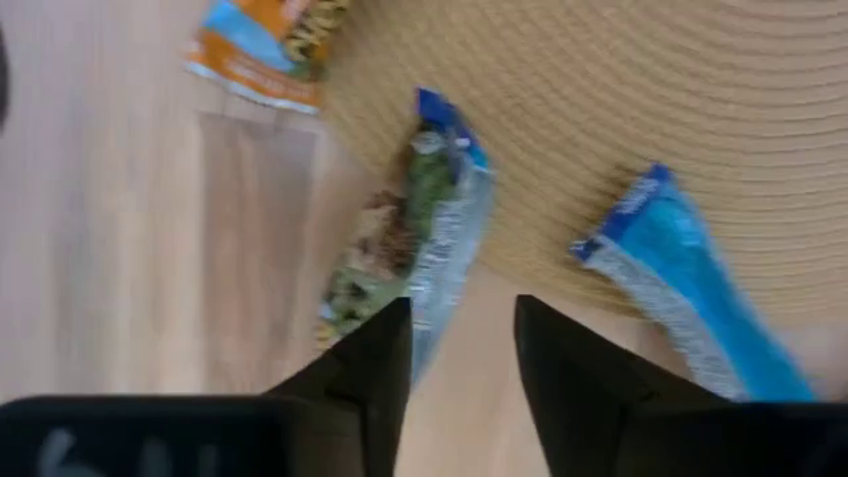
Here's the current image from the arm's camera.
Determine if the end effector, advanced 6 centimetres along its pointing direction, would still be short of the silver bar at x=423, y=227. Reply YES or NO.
NO
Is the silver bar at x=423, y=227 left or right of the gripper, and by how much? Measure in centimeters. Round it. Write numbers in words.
left by one centimetre
